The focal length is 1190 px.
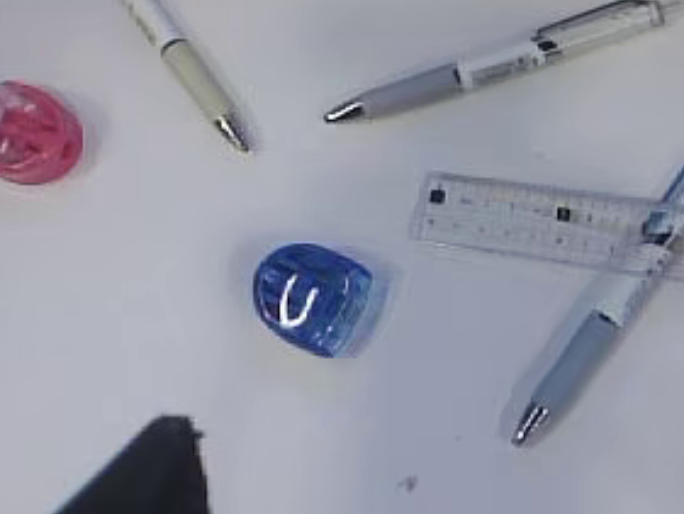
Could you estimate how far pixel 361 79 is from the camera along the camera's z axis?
47.4 cm

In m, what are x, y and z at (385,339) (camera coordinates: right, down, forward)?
(0.016, 0.031, 0.445)

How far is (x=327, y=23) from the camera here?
19.02 inches

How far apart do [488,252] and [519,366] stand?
45mm

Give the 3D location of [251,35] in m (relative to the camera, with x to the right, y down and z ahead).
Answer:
(-0.037, -0.090, 0.488)

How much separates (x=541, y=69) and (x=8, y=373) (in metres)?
0.23

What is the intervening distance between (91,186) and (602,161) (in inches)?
7.93

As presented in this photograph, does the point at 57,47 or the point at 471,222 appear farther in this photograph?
the point at 57,47

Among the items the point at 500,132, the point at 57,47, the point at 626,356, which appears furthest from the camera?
the point at 57,47

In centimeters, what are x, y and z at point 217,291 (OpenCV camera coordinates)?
(-4.7, 1.3, 46.3)

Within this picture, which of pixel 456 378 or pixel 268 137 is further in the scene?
pixel 268 137

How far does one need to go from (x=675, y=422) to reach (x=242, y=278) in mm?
170

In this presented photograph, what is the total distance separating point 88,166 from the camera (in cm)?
48.7

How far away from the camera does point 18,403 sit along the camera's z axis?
1.538ft

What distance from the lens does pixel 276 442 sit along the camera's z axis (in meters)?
0.45

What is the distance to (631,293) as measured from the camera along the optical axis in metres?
0.42

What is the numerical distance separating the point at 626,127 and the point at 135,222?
7.67 inches

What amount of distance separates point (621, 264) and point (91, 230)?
0.21 metres

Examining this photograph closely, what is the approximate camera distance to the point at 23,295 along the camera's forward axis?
1.573 feet

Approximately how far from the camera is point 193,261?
1.537 feet

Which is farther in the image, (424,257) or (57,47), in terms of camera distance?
(57,47)

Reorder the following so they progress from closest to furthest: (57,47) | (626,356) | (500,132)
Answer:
(626,356)
(500,132)
(57,47)

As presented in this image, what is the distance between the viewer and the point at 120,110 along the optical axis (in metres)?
0.49
